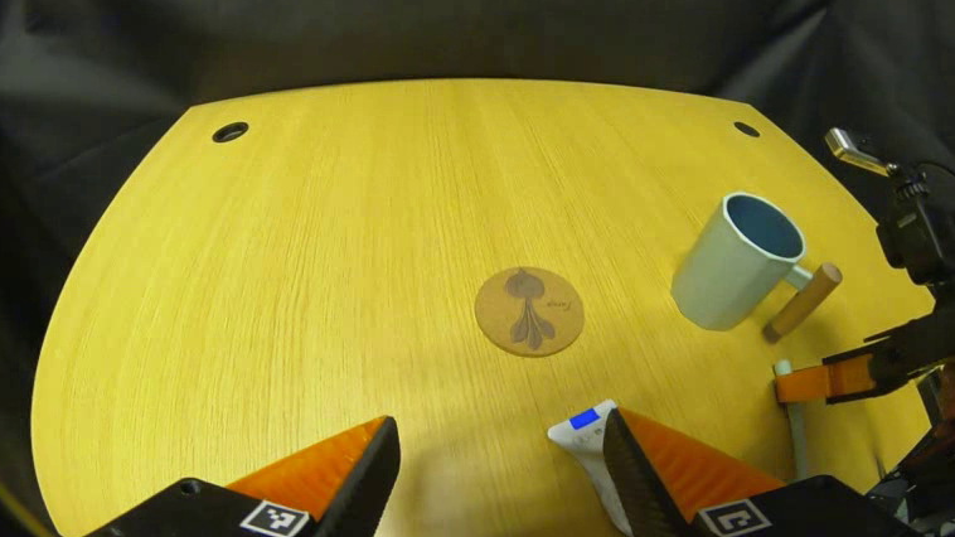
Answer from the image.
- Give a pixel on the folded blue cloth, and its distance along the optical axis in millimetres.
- no folded blue cloth in view
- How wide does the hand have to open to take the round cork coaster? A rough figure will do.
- 73mm
